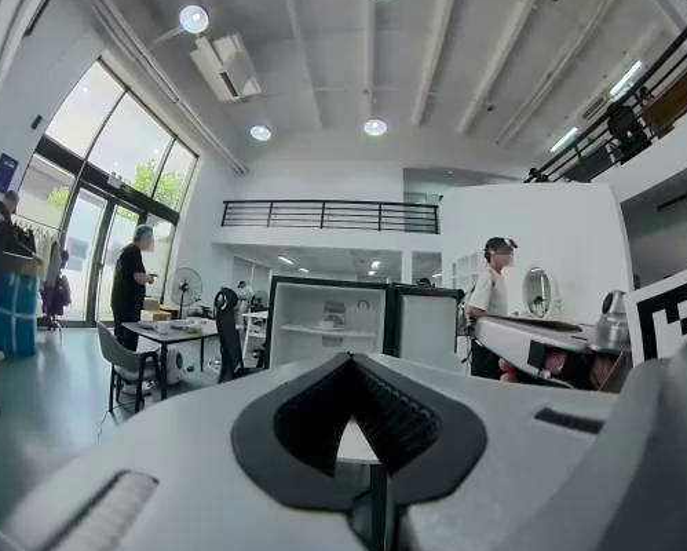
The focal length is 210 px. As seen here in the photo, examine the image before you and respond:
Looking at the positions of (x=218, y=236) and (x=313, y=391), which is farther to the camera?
(x=218, y=236)

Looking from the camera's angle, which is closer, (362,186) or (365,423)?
(365,423)

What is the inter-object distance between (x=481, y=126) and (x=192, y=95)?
22.685 feet

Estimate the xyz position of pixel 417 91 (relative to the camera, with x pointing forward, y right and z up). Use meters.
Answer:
(3.458, 1.641, 4.101)

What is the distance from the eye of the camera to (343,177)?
4.816 metres

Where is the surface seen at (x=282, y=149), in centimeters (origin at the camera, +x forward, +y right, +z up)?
(504.4, -171.6, 345.3)

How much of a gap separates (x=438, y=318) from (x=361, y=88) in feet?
16.680

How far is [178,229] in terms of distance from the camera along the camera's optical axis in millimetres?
3977

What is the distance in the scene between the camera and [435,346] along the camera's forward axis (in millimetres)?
688

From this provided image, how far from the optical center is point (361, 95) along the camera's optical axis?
3703 millimetres

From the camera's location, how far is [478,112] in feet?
11.929

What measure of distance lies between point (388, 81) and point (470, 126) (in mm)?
2550

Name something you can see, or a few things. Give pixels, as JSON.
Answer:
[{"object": "cap", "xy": [500, 244]}]

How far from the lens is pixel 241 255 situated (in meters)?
5.762

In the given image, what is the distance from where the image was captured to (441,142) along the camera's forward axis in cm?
457.4

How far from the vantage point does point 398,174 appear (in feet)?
15.373

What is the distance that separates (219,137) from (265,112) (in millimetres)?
1264

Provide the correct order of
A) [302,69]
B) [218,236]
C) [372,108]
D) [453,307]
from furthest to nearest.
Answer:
[218,236] → [372,108] → [302,69] → [453,307]
